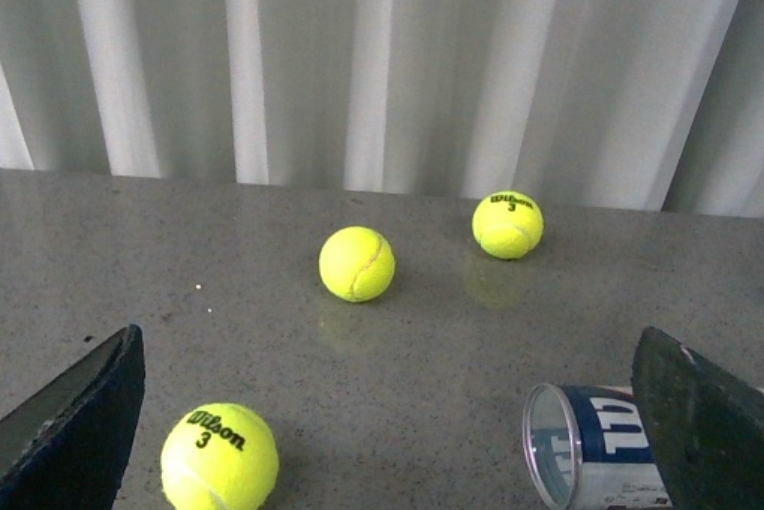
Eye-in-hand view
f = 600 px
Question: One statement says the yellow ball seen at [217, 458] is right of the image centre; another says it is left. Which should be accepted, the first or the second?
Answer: the second

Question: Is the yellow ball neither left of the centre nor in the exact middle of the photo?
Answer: no

